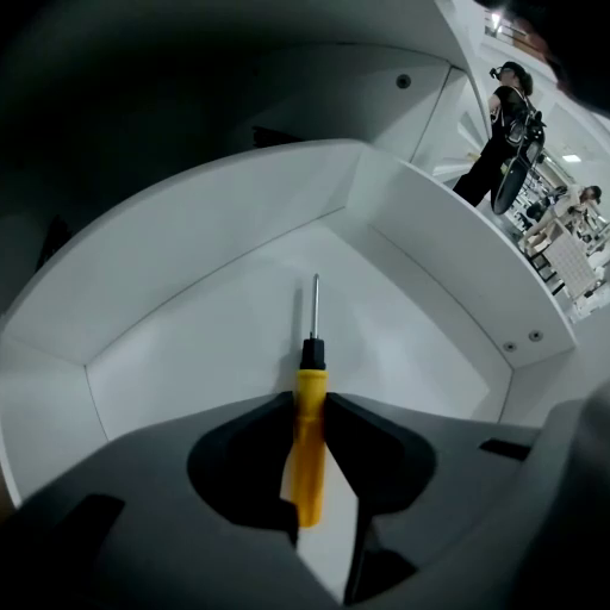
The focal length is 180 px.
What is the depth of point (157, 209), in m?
0.073
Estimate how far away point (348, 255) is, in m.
0.171
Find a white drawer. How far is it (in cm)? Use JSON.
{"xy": [204, 359], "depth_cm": 10.7}
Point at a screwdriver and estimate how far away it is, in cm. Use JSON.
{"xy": [307, 447], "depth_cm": 9.1}
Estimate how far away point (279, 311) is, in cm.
13.2
